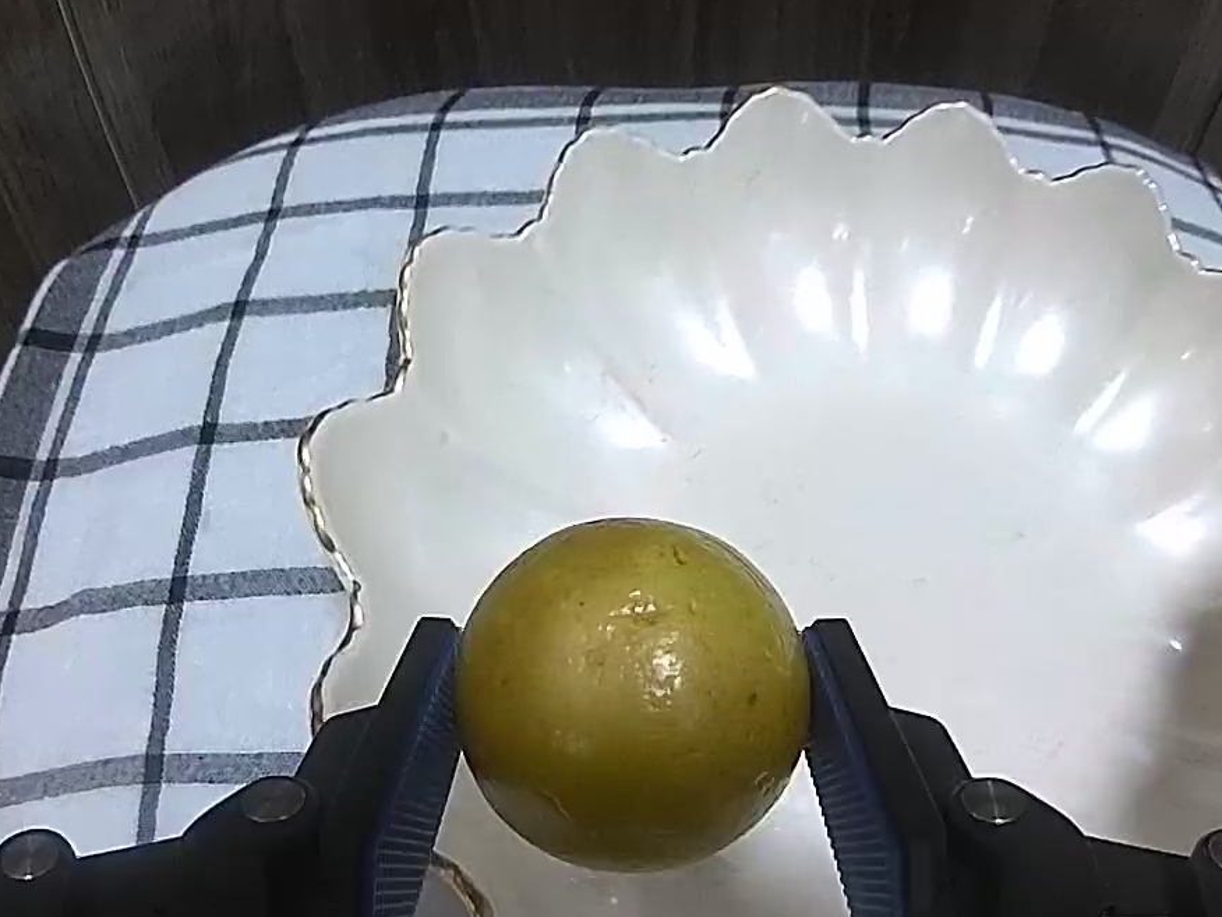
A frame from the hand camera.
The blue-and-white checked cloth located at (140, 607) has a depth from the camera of 21 centimeters.
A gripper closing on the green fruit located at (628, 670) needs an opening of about 4 centimeters.
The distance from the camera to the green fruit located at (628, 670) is 9 centimeters.
